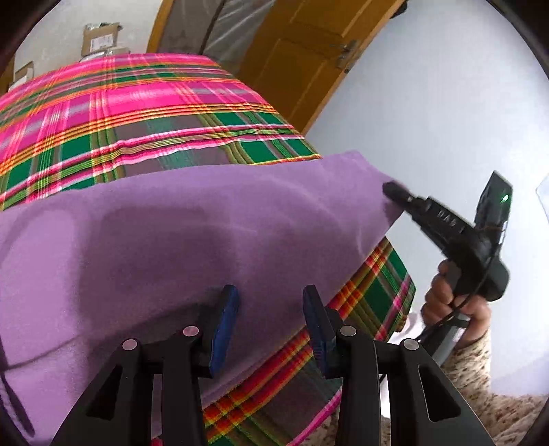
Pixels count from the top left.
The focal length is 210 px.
Tell me if the open wooden door located at (309, 61) is beyond 360 millimeters from the camera. Yes or no? Don't guess: give "n/a" if it isn't shown.
Answer:
Yes.
Can you tell how far the lilac cloth located at (177, 234) is from the camera? In millimetres, please. Don't guess: give "n/a" if it isn't shown.
Answer:
120 millimeters.
